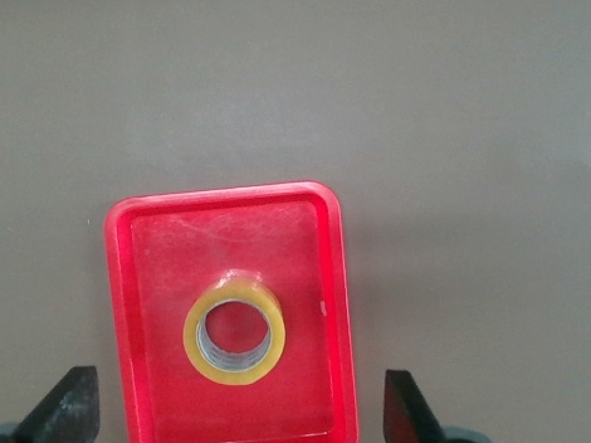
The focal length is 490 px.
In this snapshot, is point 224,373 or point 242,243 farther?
point 242,243

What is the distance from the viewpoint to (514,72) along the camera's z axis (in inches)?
22.68

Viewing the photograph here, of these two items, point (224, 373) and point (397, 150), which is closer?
point (224, 373)

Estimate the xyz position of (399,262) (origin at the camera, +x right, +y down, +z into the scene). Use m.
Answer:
(0.124, 0.048, 0.590)

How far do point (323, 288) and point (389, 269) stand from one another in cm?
8.2

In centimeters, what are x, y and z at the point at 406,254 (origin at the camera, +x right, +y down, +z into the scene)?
(13.3, 3.9, 58.9)

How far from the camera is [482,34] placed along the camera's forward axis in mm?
570

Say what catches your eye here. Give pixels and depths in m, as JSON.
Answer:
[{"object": "tray", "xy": [238, 436], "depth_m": 0.598}]

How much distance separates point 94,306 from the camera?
1.888 ft

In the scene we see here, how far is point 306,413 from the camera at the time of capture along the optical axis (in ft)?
1.969

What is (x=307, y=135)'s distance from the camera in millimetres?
570

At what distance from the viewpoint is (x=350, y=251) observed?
0.585m

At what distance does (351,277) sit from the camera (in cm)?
58.8

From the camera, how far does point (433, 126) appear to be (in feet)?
1.892

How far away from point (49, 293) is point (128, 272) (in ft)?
0.342

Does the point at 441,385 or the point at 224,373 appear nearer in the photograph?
the point at 224,373

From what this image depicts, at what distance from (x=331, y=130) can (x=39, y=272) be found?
385 mm

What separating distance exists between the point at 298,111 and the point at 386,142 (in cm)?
11.0
